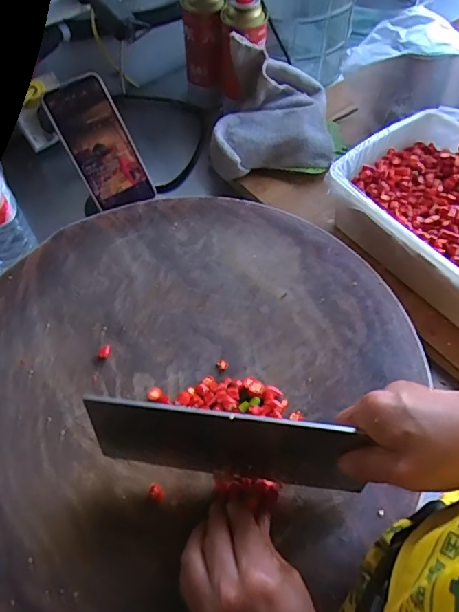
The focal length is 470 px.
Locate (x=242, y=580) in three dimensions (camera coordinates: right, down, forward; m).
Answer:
(0.008, 0.172, 0.299)

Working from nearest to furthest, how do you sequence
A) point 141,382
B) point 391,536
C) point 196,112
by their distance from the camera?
point 391,536 → point 141,382 → point 196,112

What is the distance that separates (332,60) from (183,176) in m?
0.32

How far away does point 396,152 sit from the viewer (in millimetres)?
592

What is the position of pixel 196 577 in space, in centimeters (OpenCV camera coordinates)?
(-2.2, 18.5, 32.3)

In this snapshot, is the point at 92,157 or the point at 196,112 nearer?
the point at 92,157

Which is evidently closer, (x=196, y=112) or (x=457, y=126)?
(x=457, y=126)

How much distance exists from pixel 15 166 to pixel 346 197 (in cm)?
51.0

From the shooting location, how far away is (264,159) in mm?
656

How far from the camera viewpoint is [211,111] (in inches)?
30.38

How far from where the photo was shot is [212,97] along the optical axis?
0.75 metres

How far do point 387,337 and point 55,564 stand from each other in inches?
13.81

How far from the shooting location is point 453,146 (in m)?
0.60

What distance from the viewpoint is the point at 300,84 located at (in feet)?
2.27

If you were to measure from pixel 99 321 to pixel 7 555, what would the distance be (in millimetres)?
219

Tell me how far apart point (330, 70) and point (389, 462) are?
0.75 meters

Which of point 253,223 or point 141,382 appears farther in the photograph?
point 253,223

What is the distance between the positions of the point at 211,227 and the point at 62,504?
32.0cm

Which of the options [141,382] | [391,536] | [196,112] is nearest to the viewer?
[391,536]

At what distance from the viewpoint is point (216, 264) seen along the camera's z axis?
0.52 m

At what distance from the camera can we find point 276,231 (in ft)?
1.79

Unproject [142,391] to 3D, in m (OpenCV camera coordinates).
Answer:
(-0.082, 0.081, 0.448)

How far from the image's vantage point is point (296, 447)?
33.9cm
